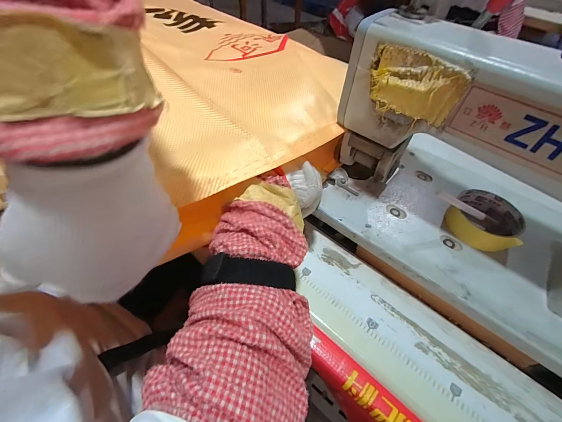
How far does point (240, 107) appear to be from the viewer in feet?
1.003

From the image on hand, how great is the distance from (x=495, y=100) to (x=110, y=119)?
28.7 centimetres

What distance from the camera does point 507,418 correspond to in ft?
0.917

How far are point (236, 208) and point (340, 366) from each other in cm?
20.7

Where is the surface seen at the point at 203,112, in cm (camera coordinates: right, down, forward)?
(-7.9, -9.9, 27.7)

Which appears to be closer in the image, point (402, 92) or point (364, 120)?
point (402, 92)

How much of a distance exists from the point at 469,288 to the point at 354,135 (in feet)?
0.742

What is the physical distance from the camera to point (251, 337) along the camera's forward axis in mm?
160

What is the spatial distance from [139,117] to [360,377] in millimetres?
312

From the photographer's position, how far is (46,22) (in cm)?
8.5

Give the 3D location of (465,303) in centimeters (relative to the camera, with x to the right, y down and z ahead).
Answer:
(20.2, 10.1, 29.9)

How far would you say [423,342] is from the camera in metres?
0.321

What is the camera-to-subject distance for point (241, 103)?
0.311 meters

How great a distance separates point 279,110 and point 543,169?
25.5cm

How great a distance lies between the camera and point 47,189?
105mm

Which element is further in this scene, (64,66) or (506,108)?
(506,108)

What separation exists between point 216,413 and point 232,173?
0.160 meters

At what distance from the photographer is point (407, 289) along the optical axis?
14.25 inches

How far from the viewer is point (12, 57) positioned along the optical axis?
0.277 feet

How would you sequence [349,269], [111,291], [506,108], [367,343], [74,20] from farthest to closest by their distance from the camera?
[349,269] → [367,343] → [506,108] → [111,291] → [74,20]

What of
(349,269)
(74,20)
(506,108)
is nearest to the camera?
(74,20)

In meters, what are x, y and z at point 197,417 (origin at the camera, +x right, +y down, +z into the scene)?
(-0.043, 0.105, 0.140)
